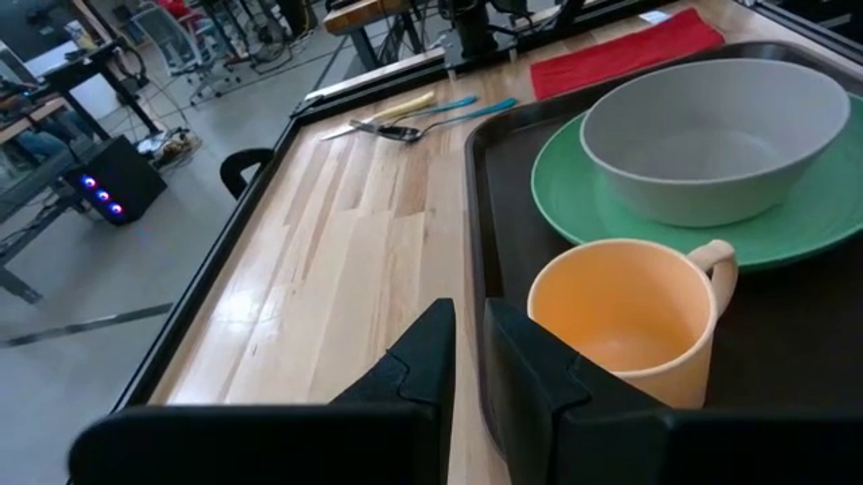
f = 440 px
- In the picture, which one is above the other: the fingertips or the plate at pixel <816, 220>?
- In the picture, the plate at pixel <816, 220> is above the fingertips.
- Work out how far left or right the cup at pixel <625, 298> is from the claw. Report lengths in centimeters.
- 10.3 centimeters to the right to line up with the cup at pixel <625, 298>.
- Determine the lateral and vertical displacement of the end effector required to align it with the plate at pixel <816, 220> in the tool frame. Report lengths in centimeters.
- In the gripper's own frame, pointing the fingers straight at the plate at pixel <816, 220> calls for a shift of 25.5 centimeters to the right and 3.0 centimeters down.
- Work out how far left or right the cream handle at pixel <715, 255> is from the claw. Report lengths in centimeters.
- 14.0 centimeters to the right to line up with the cream handle at pixel <715, 255>.
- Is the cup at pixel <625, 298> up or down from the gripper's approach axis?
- In the gripper frame, the vertical direction toward the cup at pixel <625, 298> is down.
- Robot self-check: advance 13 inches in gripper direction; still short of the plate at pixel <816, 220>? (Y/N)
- N
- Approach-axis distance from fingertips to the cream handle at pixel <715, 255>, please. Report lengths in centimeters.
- About 12.1 centimeters along the axis.
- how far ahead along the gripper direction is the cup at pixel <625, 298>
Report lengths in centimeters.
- 13.8 centimeters from the fingertips.
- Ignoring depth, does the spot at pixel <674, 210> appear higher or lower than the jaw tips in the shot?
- In the shot, the spot at pixel <674, 210> appears higher than the jaw tips.
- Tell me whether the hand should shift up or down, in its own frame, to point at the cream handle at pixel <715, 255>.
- In the gripper frame, the vertical direction toward the cream handle at pixel <715, 255> is down.
